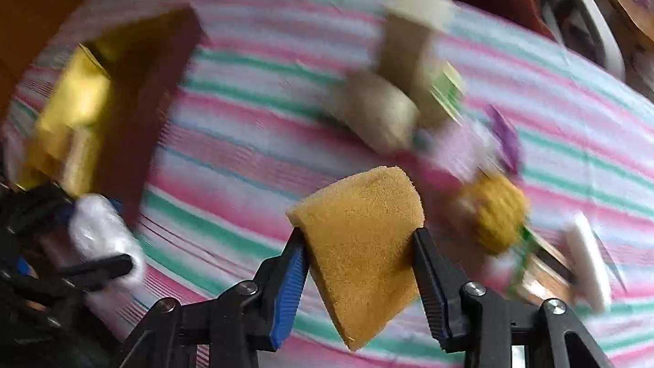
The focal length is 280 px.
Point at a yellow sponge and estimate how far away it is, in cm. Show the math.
Pixel: (357, 224)
Opposite edges: (314, 279), (410, 239)
Span in pixels = √((410 - 314)² + (279 - 239)²) = 104 px
Real span ≈ 4.4 cm
Distance = focal length · real span / span in pixels = 280 · 4.4 / 104 = 11.8 cm
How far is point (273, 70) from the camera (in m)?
0.279
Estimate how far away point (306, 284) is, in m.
0.197
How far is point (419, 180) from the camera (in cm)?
23.9
